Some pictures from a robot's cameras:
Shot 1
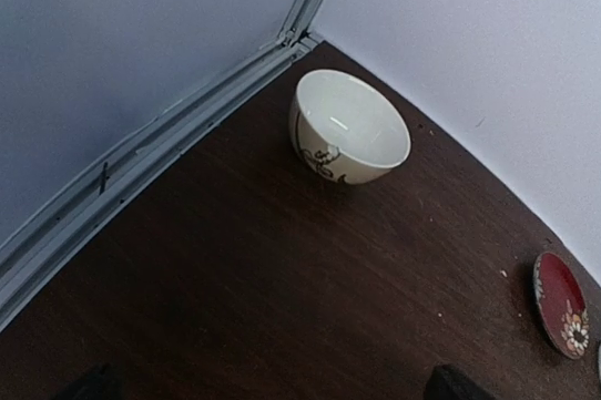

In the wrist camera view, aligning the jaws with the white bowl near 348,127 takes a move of 7 cm right and 0 cm up.
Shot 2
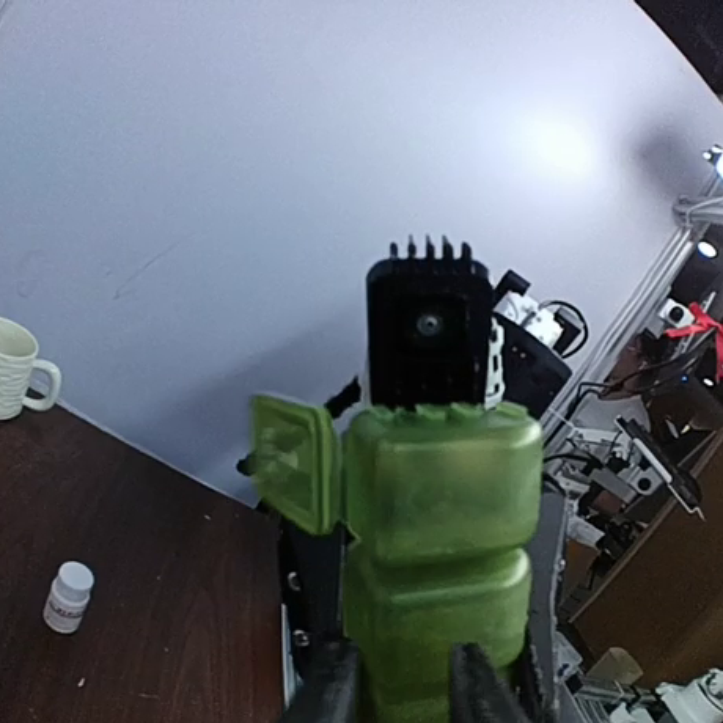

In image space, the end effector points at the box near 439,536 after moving up.
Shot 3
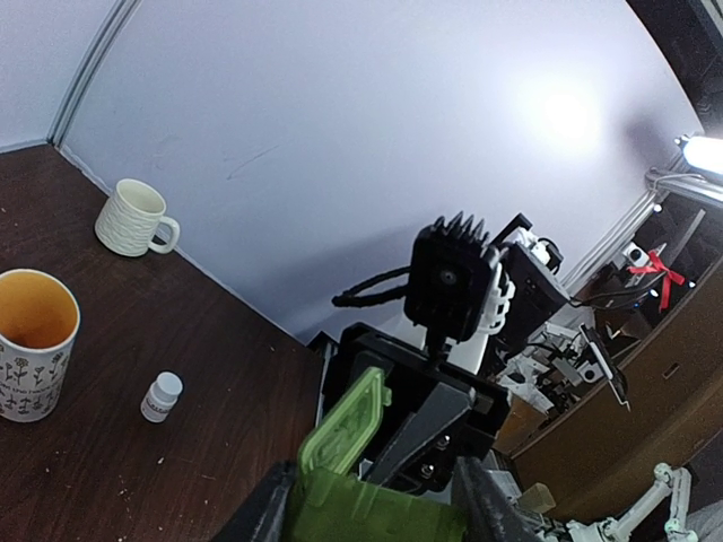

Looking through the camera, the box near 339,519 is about 7 cm away.
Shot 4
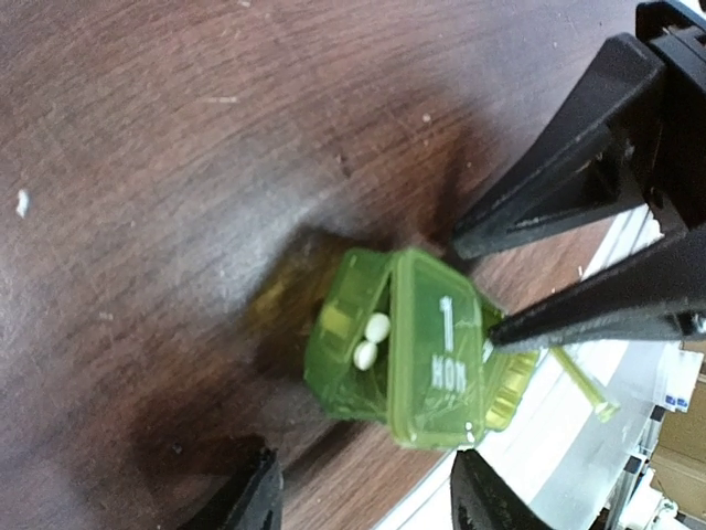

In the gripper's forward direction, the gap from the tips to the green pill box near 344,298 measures 1 cm.
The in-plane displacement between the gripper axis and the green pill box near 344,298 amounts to 1 cm left and 5 cm up.
